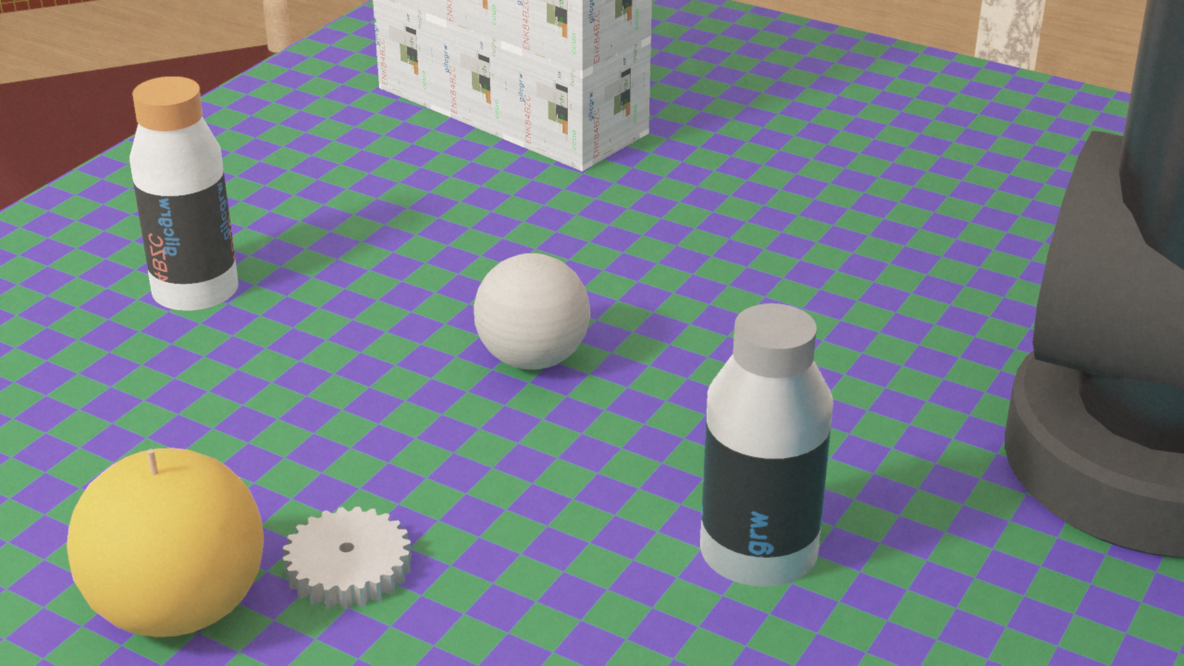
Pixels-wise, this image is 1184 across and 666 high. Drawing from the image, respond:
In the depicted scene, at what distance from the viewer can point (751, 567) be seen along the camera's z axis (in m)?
0.678

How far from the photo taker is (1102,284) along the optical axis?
2.172 ft

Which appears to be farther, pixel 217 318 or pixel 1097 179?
pixel 217 318

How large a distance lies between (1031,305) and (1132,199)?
199 mm

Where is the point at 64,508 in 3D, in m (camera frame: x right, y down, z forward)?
(-0.218, 0.072, 0.721)

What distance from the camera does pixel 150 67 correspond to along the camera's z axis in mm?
2059

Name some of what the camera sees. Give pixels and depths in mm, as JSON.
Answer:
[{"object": "gear", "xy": [347, 558], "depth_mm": 681}]

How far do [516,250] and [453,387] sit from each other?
0.122 m

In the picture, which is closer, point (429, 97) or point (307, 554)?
point (307, 554)

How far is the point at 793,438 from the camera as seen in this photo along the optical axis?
2.110 ft

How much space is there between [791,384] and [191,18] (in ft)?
9.321

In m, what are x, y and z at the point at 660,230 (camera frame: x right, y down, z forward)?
(0.036, -0.053, 0.908)

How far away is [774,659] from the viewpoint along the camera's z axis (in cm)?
65.0

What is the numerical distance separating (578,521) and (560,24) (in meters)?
0.316

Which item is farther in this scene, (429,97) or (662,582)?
(429,97)

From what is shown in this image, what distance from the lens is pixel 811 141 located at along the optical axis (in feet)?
3.246

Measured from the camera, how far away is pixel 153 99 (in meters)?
0.794

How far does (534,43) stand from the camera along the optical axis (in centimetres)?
93.9
